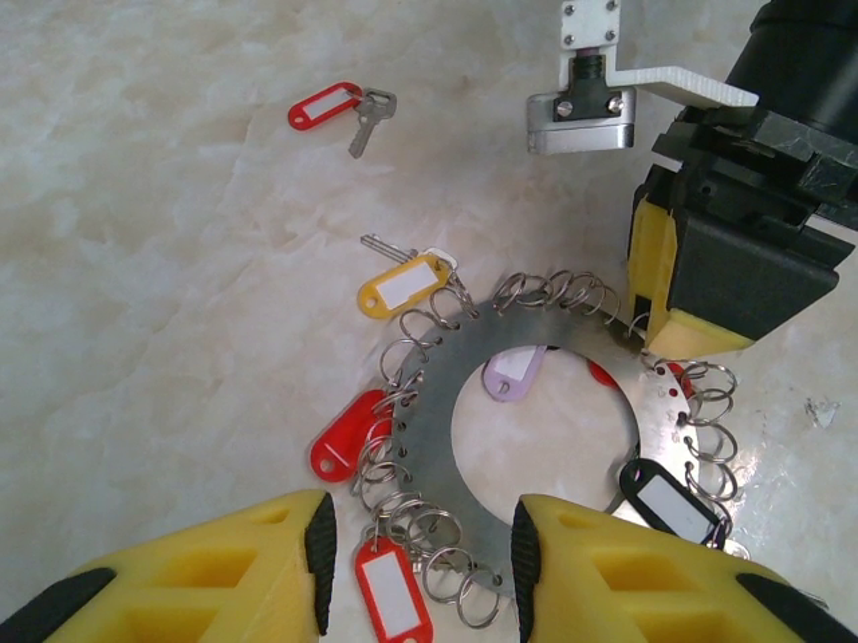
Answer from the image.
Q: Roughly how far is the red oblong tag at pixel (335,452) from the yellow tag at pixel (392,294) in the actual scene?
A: around 84 mm
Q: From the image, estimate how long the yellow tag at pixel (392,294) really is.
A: around 50 mm
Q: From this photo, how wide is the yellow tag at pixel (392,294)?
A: around 22 mm
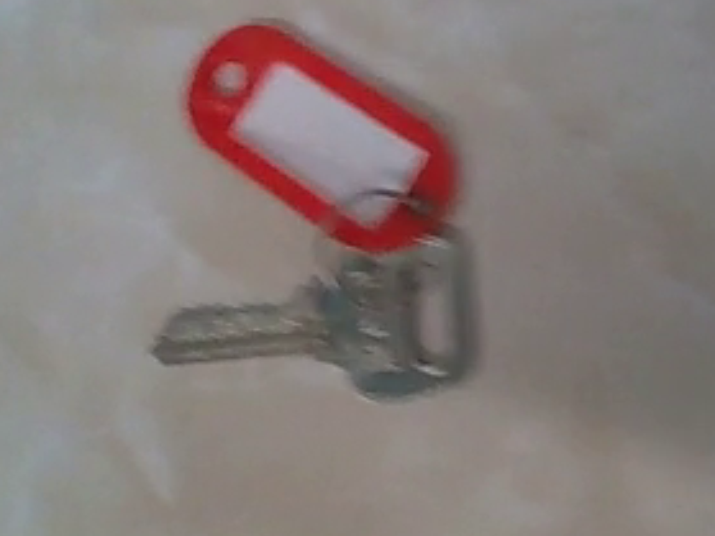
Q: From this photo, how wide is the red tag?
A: around 22 mm
